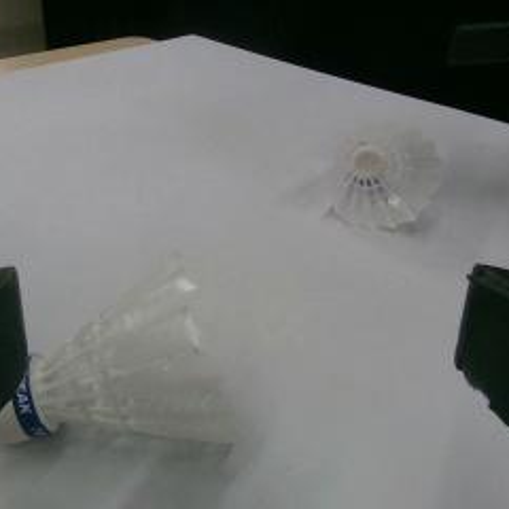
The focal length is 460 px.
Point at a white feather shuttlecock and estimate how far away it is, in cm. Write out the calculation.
Location: (391, 172)
Edges: (366, 228), (412, 128)
Apparent size = sqrt((412 - 366)**2 + (228 - 128)**2) = 110 px
Physical size ~ 6.5 cm
Depth = focal length * physical size / apparent size = 460 * 6.5 / 110 = 27.2 cm
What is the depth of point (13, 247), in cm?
23.4
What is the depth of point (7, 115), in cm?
35.9
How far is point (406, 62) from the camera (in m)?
0.718
